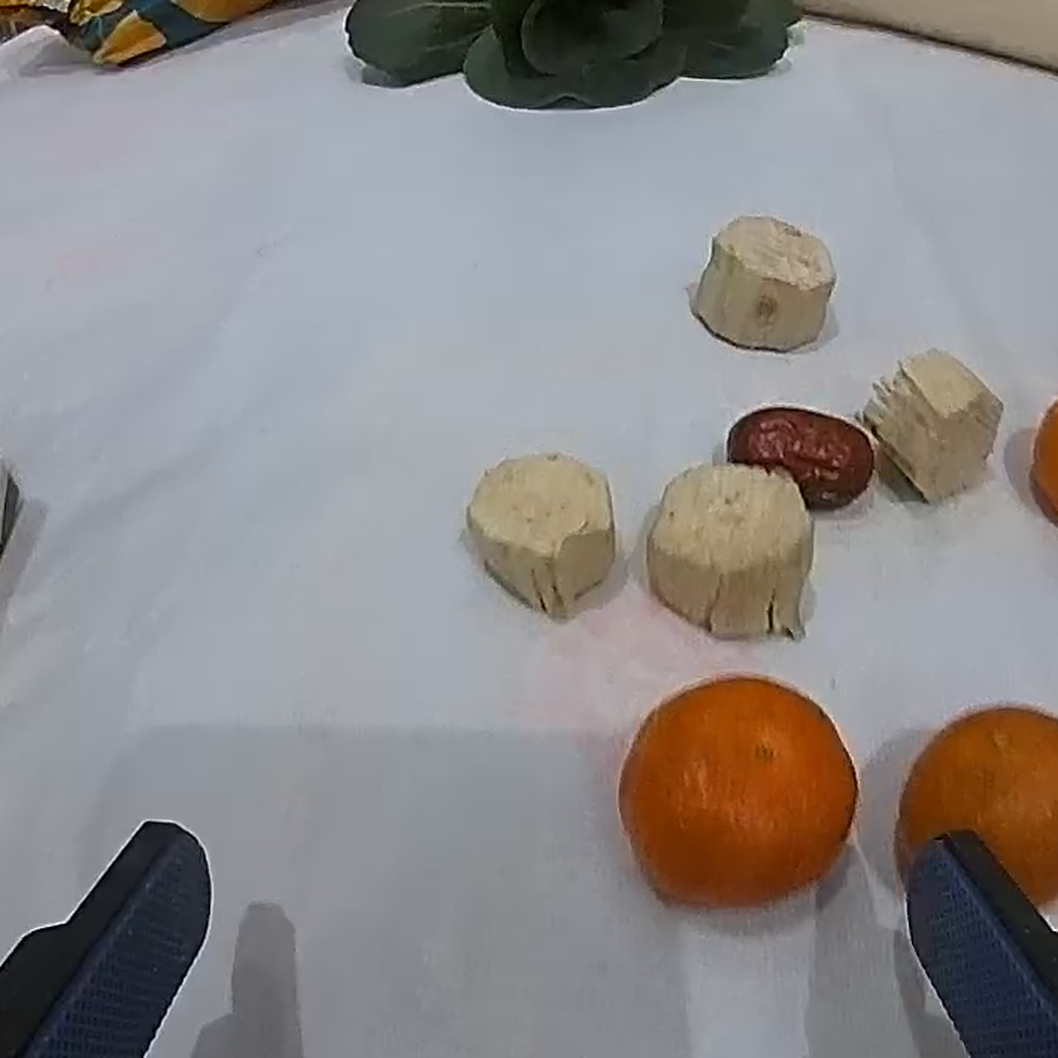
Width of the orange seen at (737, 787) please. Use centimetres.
3.2

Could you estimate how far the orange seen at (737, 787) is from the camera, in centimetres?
11.7

